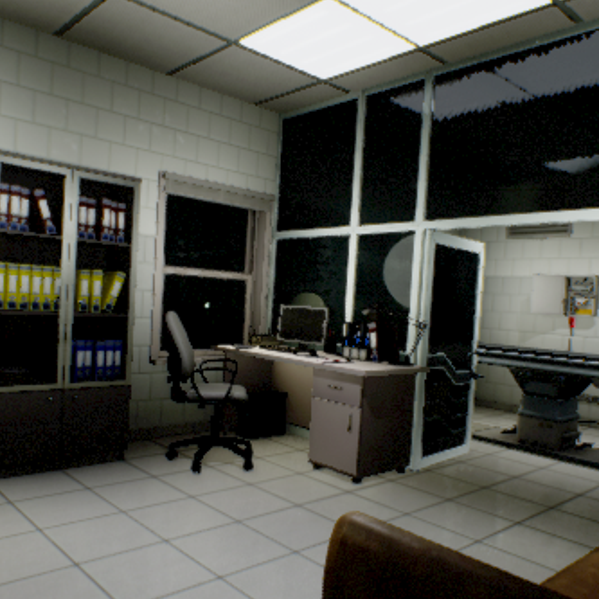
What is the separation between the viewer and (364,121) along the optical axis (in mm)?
5321

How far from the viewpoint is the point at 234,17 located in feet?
13.4

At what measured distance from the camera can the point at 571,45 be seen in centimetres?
407

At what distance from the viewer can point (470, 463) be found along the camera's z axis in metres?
5.12

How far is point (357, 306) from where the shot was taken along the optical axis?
209 inches

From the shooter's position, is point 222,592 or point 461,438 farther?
point 461,438

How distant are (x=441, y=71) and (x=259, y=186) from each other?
2.10 metres

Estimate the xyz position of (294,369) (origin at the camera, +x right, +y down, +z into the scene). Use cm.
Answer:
(-6, 70, 565)

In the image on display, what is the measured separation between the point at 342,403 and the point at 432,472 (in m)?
1.06

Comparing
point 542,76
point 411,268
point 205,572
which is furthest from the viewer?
point 411,268

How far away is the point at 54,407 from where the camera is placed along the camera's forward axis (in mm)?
4032

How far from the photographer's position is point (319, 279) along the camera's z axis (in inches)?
223

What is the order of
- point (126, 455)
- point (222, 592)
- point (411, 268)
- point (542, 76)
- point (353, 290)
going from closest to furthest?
point (222, 592) → point (542, 76) → point (126, 455) → point (411, 268) → point (353, 290)

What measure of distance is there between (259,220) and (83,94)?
6.99 ft

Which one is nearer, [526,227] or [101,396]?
[101,396]

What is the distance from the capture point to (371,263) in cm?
520

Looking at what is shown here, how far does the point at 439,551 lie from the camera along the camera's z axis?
92 centimetres

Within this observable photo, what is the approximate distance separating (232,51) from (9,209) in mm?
2114

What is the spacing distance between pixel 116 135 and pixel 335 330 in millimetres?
2608

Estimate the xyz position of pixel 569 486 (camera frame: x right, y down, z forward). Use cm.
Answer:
(213, 150, 463)

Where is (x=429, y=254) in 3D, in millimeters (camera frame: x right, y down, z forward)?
(1036, -352, 4733)

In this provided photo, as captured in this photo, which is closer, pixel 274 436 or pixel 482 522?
pixel 482 522

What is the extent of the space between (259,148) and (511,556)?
438 cm
